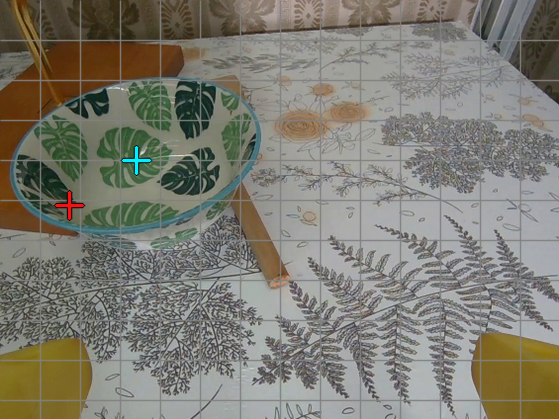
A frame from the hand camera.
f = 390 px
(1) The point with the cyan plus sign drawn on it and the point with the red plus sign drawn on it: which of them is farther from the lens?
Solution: the point with the cyan plus sign drawn on it
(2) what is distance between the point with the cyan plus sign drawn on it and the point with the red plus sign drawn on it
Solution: 0.051 meters
